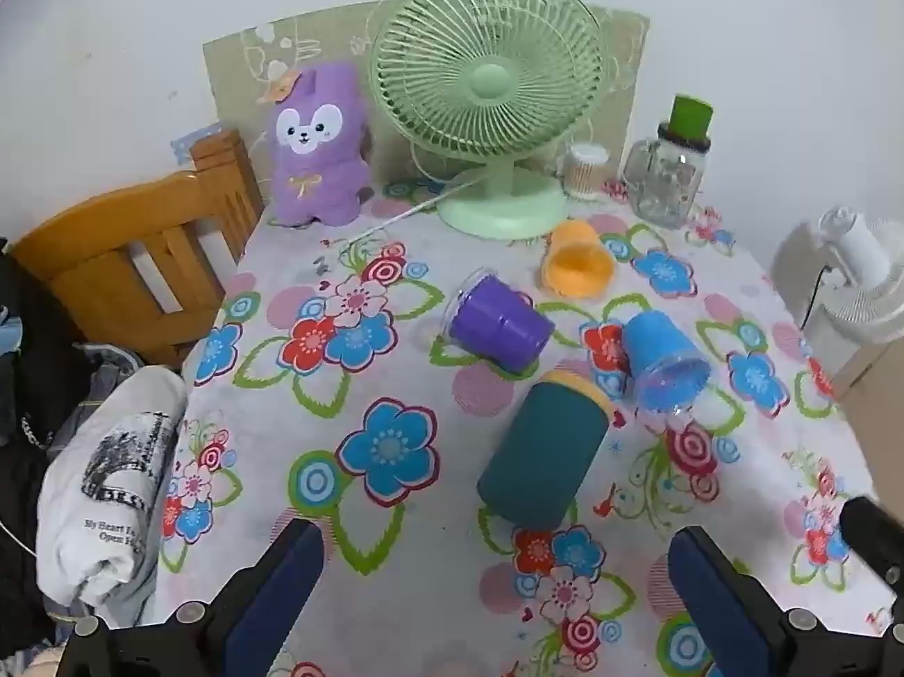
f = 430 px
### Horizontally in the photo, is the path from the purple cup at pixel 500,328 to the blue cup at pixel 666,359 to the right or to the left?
right

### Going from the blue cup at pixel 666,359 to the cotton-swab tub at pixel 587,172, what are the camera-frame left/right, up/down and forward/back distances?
0.2 in left, 11.2 in up and 8.2 in forward

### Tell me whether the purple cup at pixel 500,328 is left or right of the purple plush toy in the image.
right

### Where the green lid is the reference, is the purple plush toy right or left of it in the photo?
left

